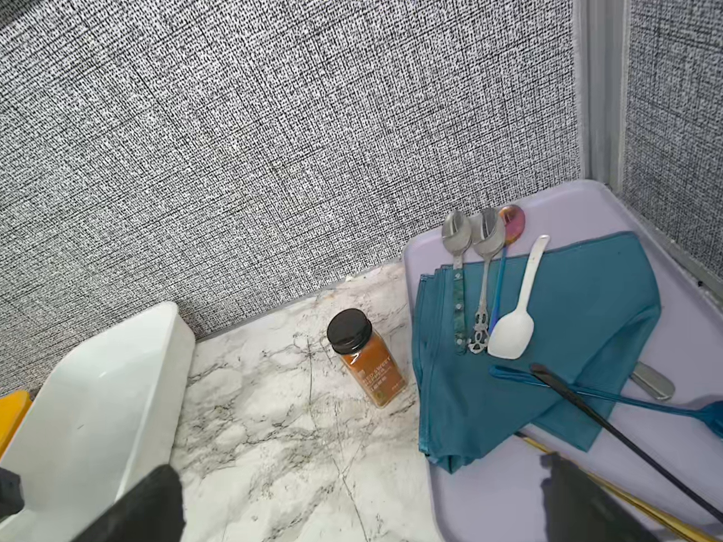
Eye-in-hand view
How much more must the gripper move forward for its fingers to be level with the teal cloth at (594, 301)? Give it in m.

0.268

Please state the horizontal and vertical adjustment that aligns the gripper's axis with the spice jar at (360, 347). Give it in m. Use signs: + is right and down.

(-0.002, 0.127)

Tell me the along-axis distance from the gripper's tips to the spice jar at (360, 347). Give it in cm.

22.8

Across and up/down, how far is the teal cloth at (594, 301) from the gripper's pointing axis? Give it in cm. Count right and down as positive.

(23.5, 10.2)

